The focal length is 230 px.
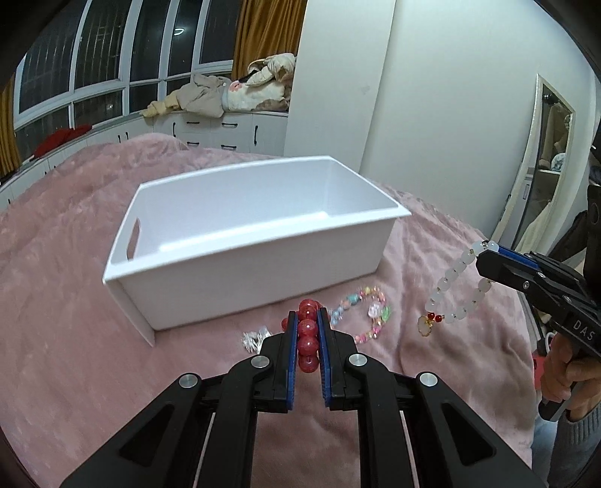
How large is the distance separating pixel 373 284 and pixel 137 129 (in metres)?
2.135

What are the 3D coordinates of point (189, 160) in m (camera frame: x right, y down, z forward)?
(-0.288, -0.252, 0.502)

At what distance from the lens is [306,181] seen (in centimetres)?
33.7

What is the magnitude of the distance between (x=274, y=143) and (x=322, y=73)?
0.654 meters

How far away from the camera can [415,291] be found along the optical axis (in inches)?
10.45

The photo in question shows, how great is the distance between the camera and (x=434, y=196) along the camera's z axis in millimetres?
1050

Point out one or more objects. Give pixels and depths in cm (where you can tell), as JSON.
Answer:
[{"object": "multicoloured bead bracelet", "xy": [363, 317]}, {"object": "silver brooch", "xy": [255, 335], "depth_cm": 21.1}, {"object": "red bead bracelet", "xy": [308, 332]}, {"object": "pink blanket", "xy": [75, 319]}, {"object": "white box", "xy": [255, 262], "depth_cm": 18.7}]

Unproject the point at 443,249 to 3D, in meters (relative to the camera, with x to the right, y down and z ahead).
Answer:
(0.235, -0.016, 0.333)

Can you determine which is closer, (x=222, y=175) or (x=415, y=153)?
(x=222, y=175)

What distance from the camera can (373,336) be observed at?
0.220m

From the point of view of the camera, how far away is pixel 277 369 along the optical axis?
0.077 meters

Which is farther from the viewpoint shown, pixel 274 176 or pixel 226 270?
pixel 274 176

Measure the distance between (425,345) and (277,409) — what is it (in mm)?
205

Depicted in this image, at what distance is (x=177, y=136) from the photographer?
148.9cm

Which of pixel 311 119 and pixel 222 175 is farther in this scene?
pixel 311 119

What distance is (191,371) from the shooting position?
6.76 inches

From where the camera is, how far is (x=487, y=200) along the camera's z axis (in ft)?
3.031

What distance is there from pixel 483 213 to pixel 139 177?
149.6 centimetres
